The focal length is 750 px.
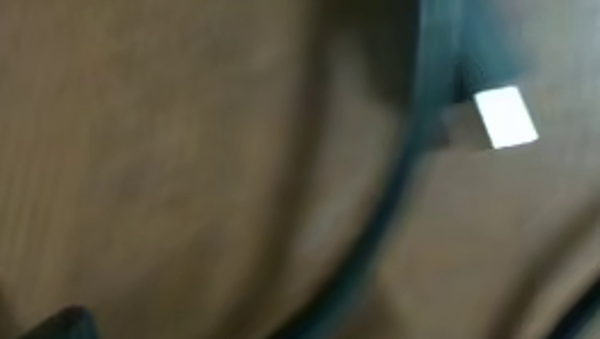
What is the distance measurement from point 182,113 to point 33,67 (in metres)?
0.028

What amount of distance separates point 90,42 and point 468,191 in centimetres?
7.5

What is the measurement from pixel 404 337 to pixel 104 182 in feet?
0.206

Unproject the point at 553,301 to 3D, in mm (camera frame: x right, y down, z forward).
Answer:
(48, 25, 139)

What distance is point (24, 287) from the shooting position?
14.5cm

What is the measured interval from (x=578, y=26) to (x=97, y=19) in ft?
0.290

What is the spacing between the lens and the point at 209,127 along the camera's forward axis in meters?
0.139

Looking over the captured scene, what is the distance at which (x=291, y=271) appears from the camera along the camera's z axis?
14.2cm

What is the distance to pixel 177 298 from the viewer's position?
0.472 ft

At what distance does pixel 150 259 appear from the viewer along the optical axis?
0.469ft

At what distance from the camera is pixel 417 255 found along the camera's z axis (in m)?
0.139

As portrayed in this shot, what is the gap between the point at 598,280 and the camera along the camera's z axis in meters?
0.138

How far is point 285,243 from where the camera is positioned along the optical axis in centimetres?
14.1

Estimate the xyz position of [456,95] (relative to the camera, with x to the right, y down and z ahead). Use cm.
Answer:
(2.7, -1.3, 12.4)

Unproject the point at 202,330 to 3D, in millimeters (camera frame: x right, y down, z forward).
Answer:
(-18, 30, 144)

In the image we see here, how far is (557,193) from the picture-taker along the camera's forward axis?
13.6 centimetres

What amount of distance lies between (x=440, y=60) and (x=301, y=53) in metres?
0.029

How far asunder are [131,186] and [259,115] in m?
0.027
